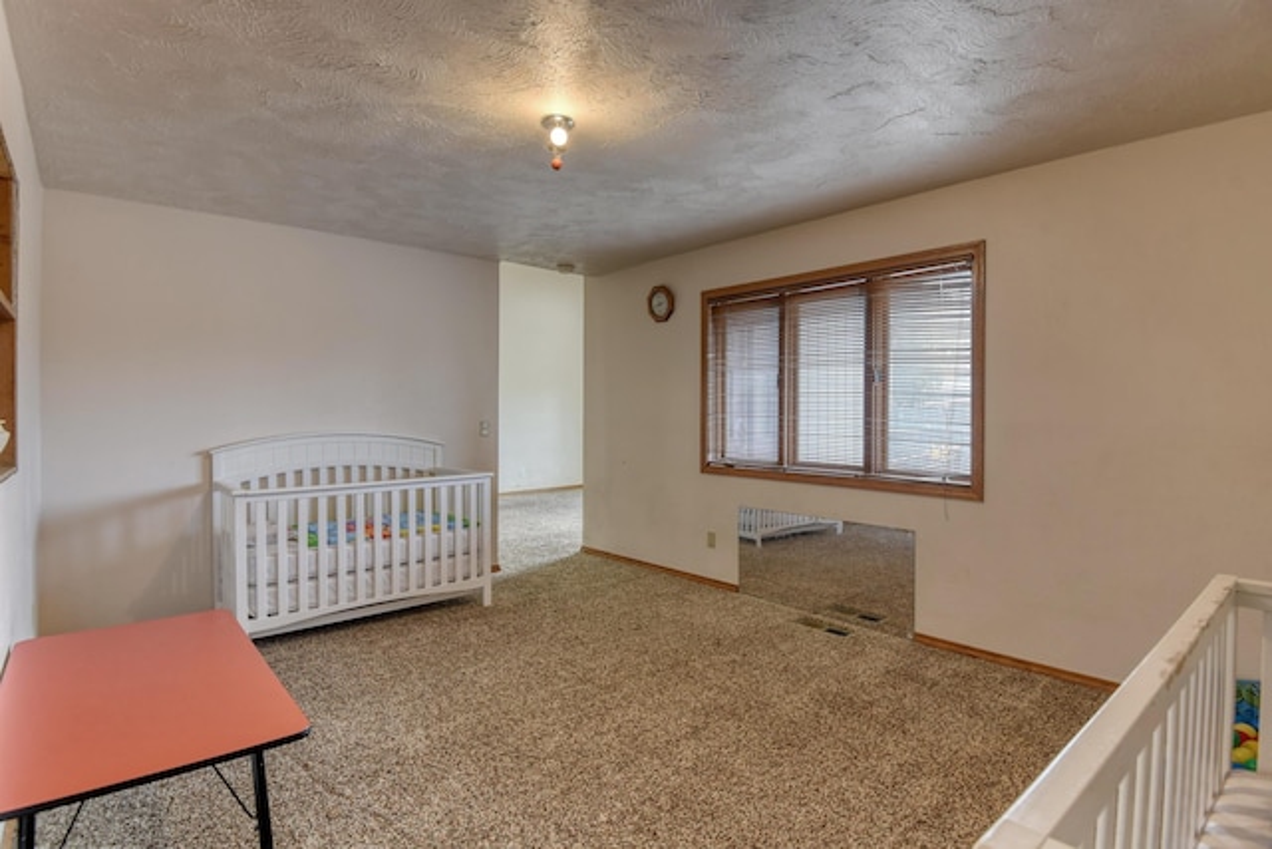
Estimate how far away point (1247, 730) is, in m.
2.238
